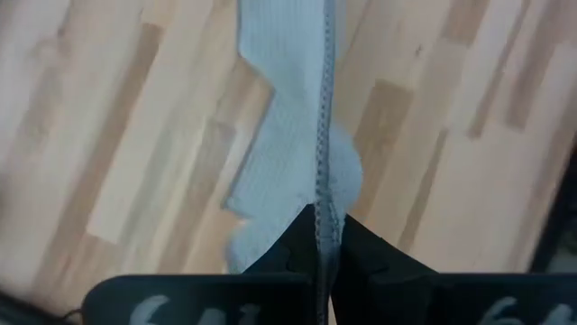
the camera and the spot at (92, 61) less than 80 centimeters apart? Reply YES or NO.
YES.

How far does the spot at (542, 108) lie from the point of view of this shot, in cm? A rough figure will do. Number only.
33

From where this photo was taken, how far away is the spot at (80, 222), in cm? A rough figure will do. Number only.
35

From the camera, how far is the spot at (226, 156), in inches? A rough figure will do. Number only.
14

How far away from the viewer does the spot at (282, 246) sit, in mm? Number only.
70

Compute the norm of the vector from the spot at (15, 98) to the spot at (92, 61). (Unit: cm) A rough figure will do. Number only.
11

